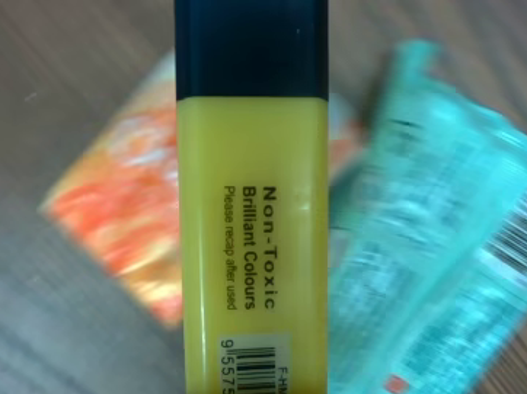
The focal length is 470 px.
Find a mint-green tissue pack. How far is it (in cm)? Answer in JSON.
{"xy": [465, 230], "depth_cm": 13.0}
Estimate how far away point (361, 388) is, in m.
0.135
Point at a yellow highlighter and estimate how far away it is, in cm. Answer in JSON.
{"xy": [251, 42], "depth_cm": 7.3}
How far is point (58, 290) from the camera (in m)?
0.159
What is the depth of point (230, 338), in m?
0.077
